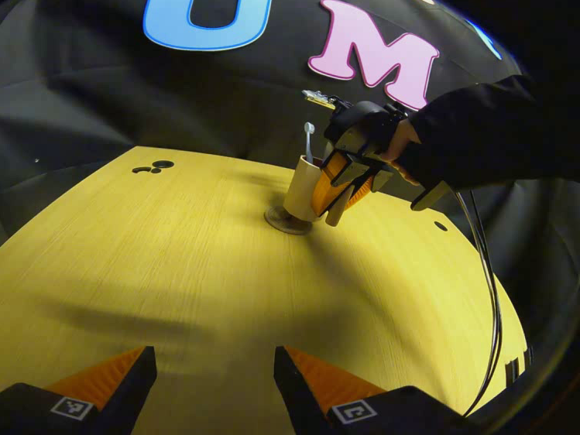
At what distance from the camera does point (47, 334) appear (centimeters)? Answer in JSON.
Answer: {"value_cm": 13}
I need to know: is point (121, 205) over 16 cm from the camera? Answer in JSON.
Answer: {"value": true}
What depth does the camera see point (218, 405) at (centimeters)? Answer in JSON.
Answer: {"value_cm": 15}
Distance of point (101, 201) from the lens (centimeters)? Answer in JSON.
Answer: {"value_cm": 34}
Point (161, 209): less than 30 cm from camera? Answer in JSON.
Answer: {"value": false}
